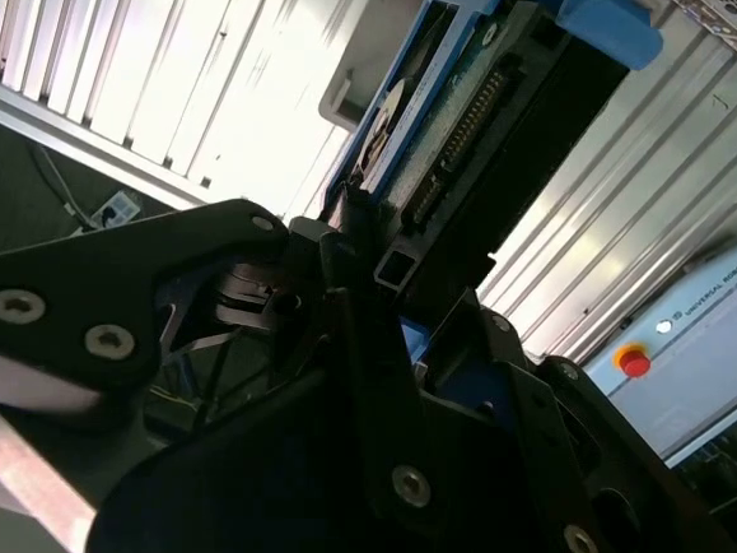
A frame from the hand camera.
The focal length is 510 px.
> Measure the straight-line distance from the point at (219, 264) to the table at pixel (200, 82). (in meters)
0.413 m
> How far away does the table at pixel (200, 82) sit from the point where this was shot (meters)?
0.451 m
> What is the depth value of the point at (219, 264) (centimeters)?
9.7 cm
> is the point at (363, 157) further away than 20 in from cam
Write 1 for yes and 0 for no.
0
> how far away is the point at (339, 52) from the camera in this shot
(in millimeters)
440 mm
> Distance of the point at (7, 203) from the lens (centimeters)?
138.4 cm
